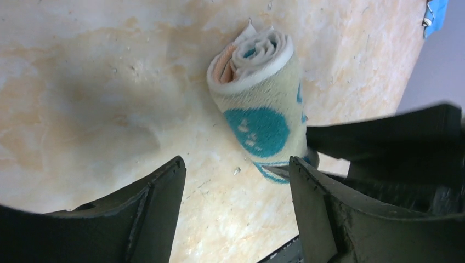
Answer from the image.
To pick up the towel located at (254, 72), how wide is it across? ~5.2cm
Tell me how far into the scene the towel located at (254, 72) sits, measured from the camera. ~13.1cm
what length is the towel located at (254, 72) ~11.0cm
